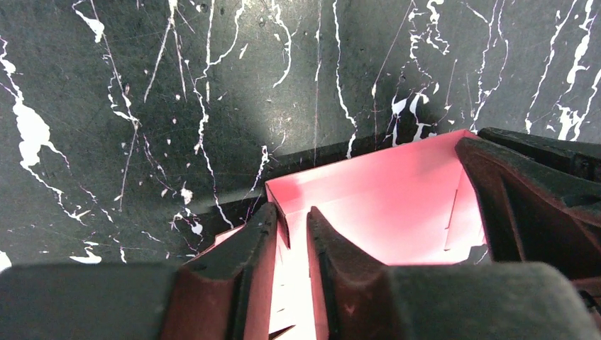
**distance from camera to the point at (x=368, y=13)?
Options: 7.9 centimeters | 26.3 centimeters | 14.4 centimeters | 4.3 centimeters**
14.4 centimeters

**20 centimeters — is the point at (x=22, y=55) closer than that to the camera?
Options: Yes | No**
Yes

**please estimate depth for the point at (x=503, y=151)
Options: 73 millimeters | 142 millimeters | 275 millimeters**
142 millimeters

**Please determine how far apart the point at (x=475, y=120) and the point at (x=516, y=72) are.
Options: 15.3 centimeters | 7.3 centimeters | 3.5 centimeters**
3.5 centimeters

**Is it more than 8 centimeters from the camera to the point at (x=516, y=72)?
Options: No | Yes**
Yes

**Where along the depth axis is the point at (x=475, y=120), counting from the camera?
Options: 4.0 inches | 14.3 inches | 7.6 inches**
7.6 inches

